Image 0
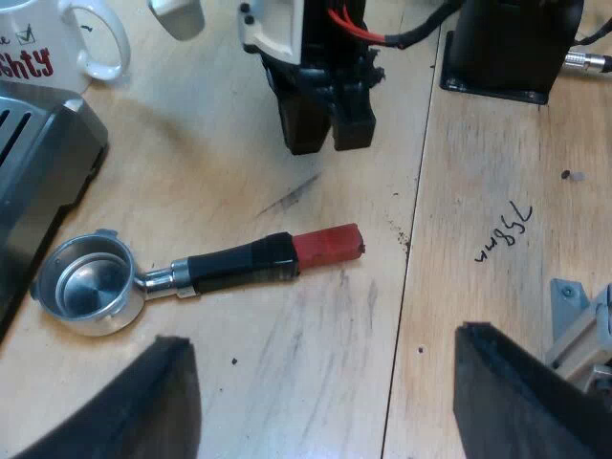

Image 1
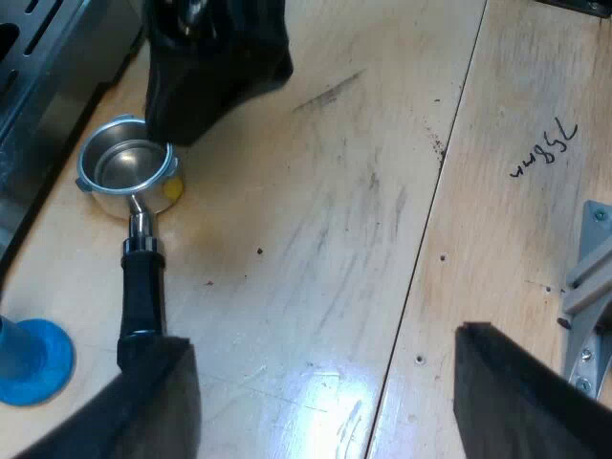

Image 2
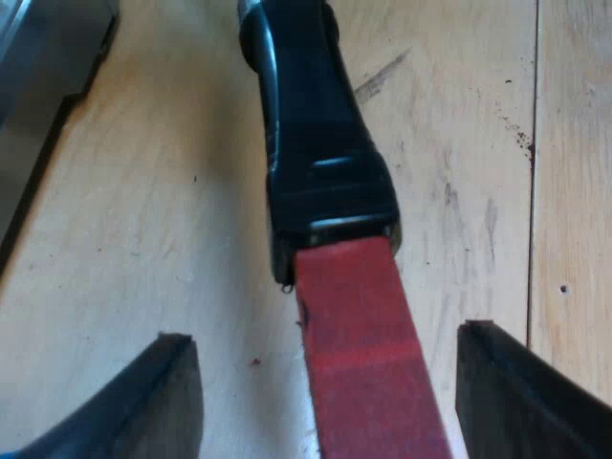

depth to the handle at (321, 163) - 11.5 cm
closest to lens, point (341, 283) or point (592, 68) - point (341, 283)
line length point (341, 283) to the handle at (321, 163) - 2.6 cm
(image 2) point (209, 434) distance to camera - 24.9 cm
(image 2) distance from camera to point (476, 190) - 30.8 cm
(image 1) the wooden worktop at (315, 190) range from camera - 40.4 cm
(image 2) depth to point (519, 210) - 30.4 cm
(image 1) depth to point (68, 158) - 40.4 cm
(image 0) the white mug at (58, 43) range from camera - 45.3 cm
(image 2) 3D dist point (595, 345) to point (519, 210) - 7.6 cm
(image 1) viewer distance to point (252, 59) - 19.7 cm
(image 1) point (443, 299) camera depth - 37.2 cm
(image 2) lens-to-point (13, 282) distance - 27.4 cm
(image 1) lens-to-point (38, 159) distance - 36.6 cm
